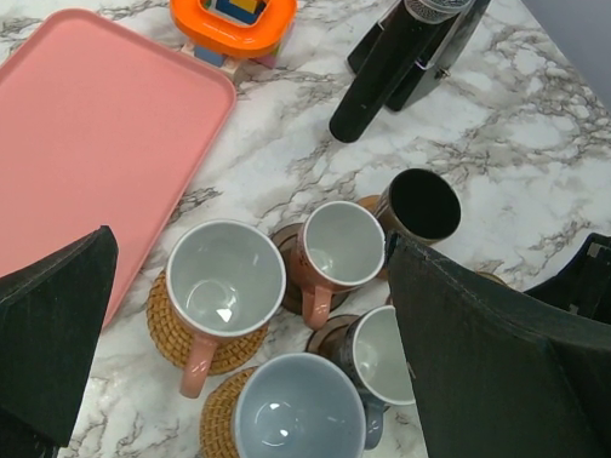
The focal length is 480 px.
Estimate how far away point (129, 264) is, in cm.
41.7
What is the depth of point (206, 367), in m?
0.31
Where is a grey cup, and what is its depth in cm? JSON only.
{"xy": [382, 354], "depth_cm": 36.4}
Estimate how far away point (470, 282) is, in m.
0.10
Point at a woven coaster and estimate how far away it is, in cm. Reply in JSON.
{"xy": [163, 324], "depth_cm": 39.9}
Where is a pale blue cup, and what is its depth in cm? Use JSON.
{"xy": [297, 419], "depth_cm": 35.5}
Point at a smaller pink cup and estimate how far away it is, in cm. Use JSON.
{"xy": [343, 245], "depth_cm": 40.6}
